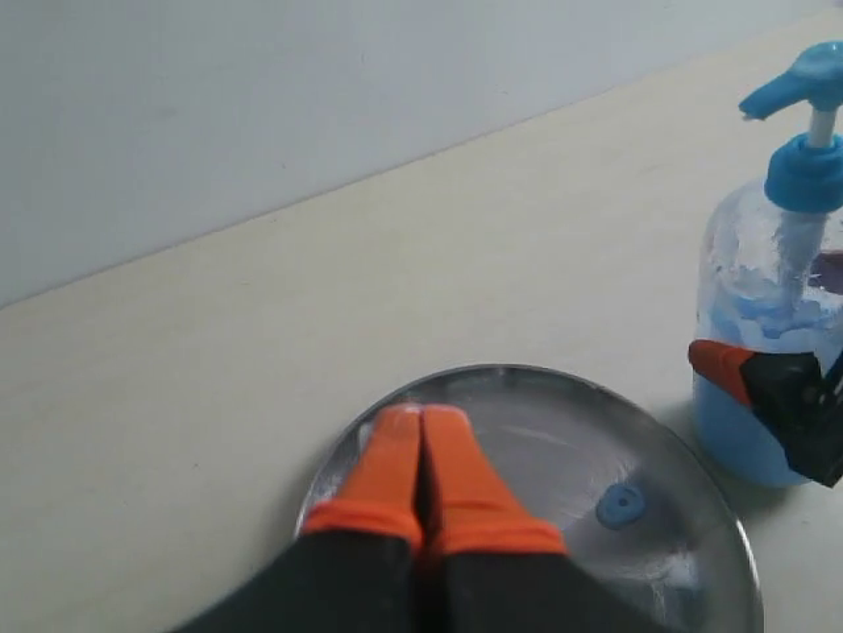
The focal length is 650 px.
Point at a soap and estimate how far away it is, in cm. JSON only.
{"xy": [619, 501], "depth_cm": 39.8}
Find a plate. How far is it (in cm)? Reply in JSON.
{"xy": [553, 427], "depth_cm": 43.6}
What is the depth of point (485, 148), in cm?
67.2
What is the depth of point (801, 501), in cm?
39.7
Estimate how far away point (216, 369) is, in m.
0.483
